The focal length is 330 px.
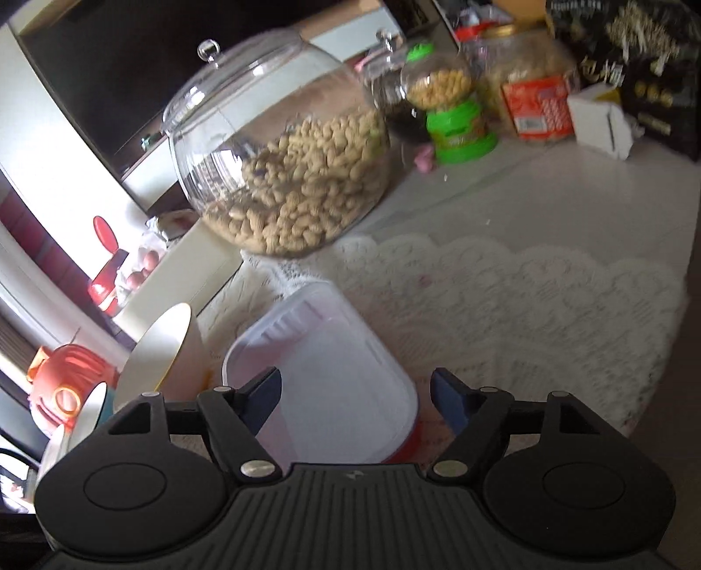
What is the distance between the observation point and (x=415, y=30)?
56.08 inches

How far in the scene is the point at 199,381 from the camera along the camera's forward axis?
28.6 centimetres

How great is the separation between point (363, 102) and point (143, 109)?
144.4 cm

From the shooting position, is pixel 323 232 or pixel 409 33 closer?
pixel 323 232

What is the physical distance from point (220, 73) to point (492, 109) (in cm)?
31.1

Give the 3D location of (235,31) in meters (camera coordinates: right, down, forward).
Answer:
(-0.645, -1.424, 1.229)

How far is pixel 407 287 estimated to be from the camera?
0.254m

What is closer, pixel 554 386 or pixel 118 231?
pixel 554 386

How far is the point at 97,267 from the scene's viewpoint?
1.135 meters

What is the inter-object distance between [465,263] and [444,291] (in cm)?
3.0

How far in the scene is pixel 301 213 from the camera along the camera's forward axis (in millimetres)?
323

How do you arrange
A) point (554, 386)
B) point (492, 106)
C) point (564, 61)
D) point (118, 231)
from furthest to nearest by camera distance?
point (118, 231)
point (492, 106)
point (564, 61)
point (554, 386)

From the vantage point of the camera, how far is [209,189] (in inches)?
13.44

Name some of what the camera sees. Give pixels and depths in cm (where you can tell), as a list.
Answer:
- dark packet (635, 62)
- orange-labelled jar (530, 88): 24.4 cm
- tray (333, 377): 22.6 cm

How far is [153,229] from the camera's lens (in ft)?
1.327

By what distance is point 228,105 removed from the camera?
286 millimetres

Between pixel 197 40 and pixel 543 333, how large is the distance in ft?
6.076

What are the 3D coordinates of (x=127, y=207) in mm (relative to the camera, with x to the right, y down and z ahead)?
(-1012, -398, 1153)
